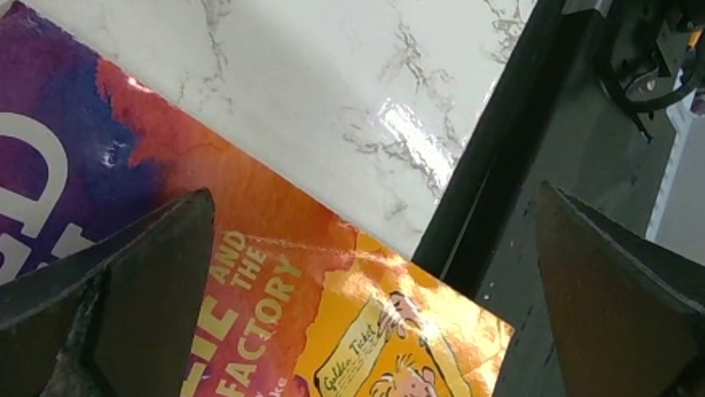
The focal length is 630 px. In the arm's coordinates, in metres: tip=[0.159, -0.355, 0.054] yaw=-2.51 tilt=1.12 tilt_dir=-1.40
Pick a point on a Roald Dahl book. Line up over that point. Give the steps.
Roald Dahl book: pixel (339, 384)
Where the gripper would land: (315, 201)
Offset right in the picture ~ 0.015 m
Offset up in the picture ~ -0.053 m
Picture right, in the arm's axes = (cos(yaw), sin(yaw)) = (cos(-2.51), sin(-2.51)) = (-0.807, -0.590)
Picture up, in the arm's axes = (-sin(yaw), cos(yaw)) = (0.590, -0.807)
Move = offset right * picture right + offset up * picture up = 0.015 * (-0.807, -0.590) + (-0.053) * (0.590, -0.807) = (-0.043, 0.034) m
Target = tip + move = (0.159, -0.355) + (-0.043, 0.034) = (0.116, -0.321) m
Distance to move = sqrt((-0.043)**2 + 0.034**2) = 0.055 m
Lined up already (within 0.02 m)? 0.055 >= 0.02, so no
